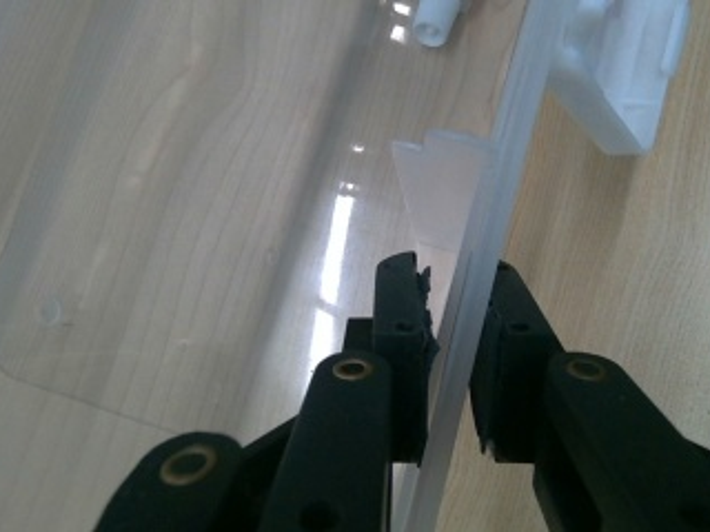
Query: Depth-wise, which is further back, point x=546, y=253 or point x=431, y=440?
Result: Point x=546, y=253.
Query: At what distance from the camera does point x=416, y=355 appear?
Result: Roughly 7.8 cm.
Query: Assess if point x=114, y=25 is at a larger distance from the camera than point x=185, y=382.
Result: Yes.
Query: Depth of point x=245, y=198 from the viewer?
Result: Roughly 19.2 cm.
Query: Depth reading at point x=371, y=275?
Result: Roughly 18.0 cm.
